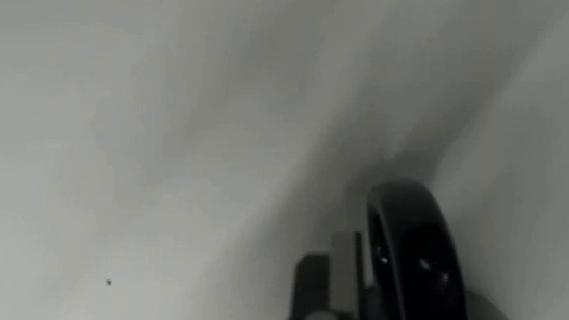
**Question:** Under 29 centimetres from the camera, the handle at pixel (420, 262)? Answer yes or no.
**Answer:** Yes

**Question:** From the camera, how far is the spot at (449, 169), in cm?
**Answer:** 24.3

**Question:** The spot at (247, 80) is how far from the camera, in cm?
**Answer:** 24.3

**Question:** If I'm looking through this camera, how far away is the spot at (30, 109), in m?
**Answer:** 0.247

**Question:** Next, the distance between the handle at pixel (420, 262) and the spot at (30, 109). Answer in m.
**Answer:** 0.141

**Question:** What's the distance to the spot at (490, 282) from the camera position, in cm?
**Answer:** 24.7

